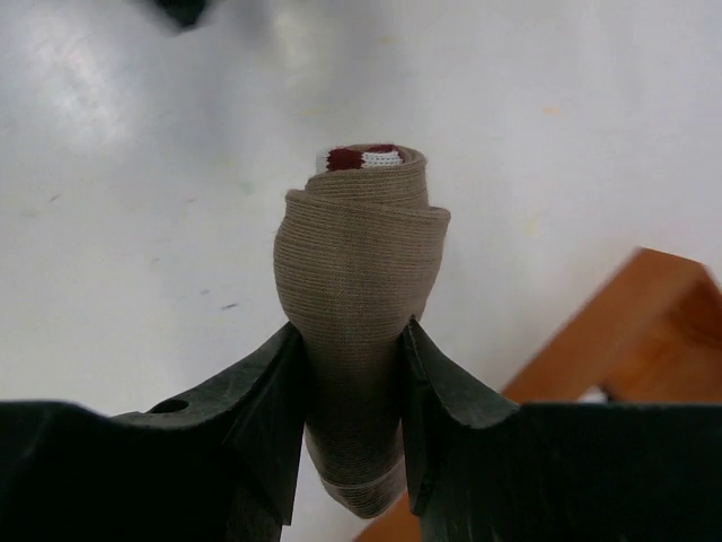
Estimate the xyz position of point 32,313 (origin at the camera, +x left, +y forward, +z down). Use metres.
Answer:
(0.180, 0.233, 0.024)

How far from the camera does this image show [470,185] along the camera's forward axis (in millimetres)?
271

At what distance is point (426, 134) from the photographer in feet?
0.84

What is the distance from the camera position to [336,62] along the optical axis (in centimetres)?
23.7

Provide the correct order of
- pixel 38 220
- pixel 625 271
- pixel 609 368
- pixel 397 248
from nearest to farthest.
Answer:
1. pixel 397 248
2. pixel 38 220
3. pixel 609 368
4. pixel 625 271

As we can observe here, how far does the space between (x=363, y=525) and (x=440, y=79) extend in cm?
30.0

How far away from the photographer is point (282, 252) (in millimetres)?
115

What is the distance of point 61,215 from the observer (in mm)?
225

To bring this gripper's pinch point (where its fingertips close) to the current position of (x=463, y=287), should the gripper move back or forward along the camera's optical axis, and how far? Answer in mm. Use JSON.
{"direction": "forward", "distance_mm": 137}

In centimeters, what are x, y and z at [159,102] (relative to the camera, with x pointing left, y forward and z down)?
(10.7, 22.3, -8.4)

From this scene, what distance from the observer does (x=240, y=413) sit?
0.235 ft

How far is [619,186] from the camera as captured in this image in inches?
11.56

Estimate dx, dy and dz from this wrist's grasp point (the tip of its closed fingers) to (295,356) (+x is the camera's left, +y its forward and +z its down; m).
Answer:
(0.013, -0.039, 0.003)

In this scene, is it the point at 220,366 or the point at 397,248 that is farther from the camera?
the point at 220,366

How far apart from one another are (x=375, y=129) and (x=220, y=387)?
195 millimetres

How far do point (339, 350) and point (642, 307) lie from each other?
0.23m

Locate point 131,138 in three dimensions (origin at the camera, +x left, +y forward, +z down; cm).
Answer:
(12.2, 22.4, -6.6)

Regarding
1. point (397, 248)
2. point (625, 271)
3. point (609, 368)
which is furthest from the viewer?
point (625, 271)

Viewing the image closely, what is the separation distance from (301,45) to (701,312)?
0.983ft

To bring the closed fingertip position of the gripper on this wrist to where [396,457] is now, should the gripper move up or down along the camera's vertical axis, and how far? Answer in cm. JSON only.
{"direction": "down", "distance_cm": 3.7}

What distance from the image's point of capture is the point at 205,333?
0.841ft

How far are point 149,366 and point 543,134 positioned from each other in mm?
273

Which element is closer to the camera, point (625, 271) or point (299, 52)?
point (299, 52)

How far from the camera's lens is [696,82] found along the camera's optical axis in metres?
0.29

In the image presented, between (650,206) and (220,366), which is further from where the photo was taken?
(650,206)

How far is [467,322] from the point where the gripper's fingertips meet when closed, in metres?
0.16

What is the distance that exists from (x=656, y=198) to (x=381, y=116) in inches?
7.88
